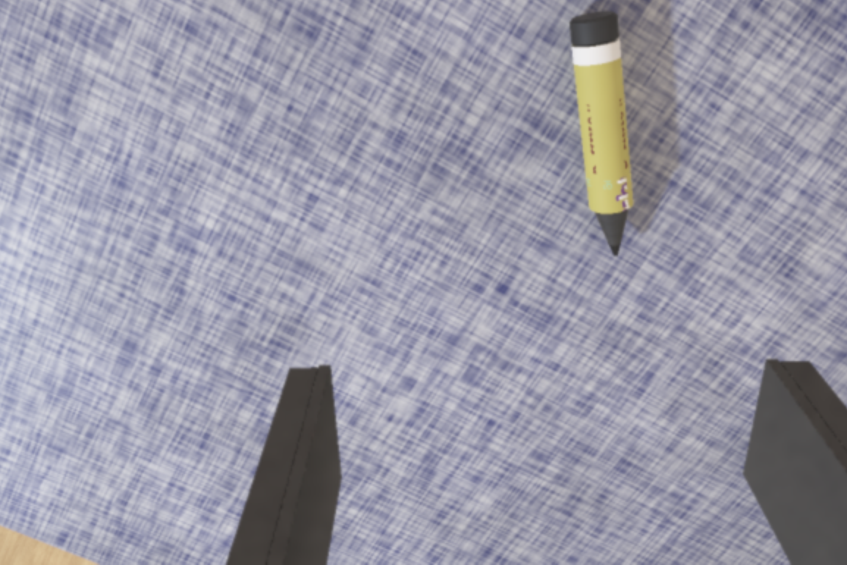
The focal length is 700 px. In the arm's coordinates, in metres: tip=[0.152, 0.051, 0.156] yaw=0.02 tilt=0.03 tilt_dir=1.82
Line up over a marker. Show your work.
Marker: pixel (602, 121)
Going straight down, the gripper lands at: (486, 129)
Offset right in the picture ~ 0.037 m
Offset up in the picture ~ 0.006 m
Picture right, in the arm's axes = (cos(yaw), sin(yaw)) = (cos(0.02), sin(0.02)) = (1.000, 0.020)
Picture up, in the arm's axes = (-sin(yaw), cos(yaw)) = (-0.020, 1.000)
Move = offset right * picture right + offset up * picture up = 0.037 * (1.000, 0.020) + 0.006 * (-0.020, 1.000) = (0.037, 0.007) m
New position = tip + move = (0.152, 0.051) + (0.037, 0.007) = (0.189, 0.058) m
Distance to move = sqrt(0.037**2 + 0.007**2) = 0.038 m
Lined up before moving (within 0.02 m)? 0.038 >= 0.02, so no
